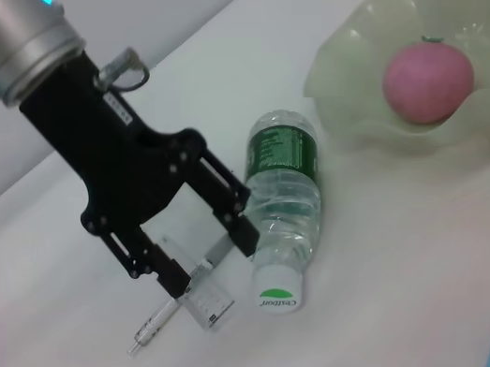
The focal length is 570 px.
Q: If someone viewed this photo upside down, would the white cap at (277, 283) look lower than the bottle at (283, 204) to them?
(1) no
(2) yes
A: (1) no
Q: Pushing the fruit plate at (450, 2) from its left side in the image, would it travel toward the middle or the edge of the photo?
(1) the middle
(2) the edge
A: (2) the edge
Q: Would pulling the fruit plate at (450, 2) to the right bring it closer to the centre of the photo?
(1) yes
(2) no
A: (2) no
